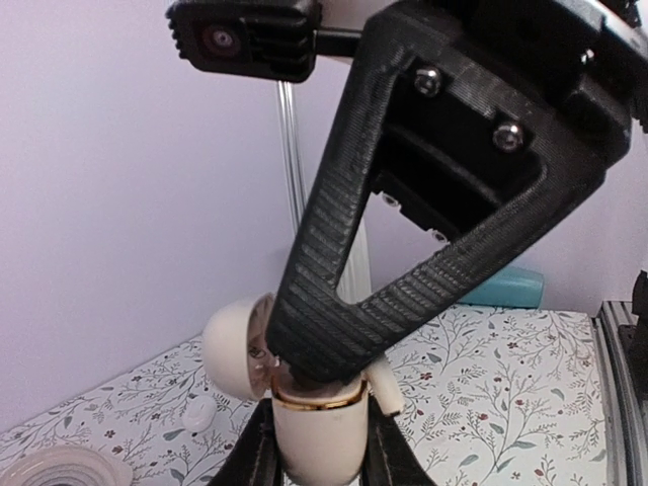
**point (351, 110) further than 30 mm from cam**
yes

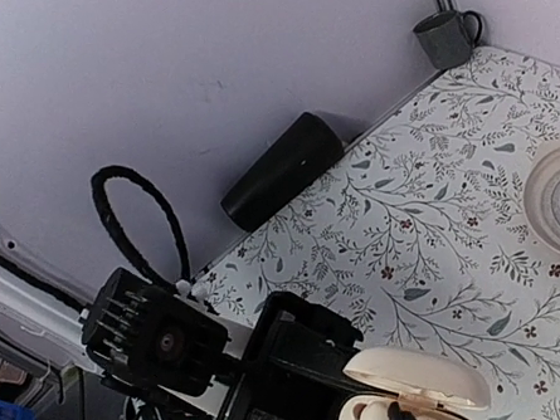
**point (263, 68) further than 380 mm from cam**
yes

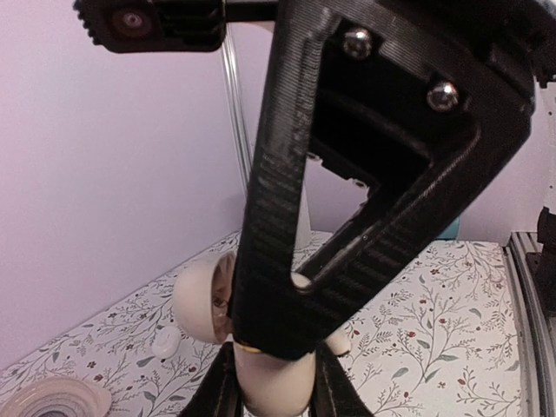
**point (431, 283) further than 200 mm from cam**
yes

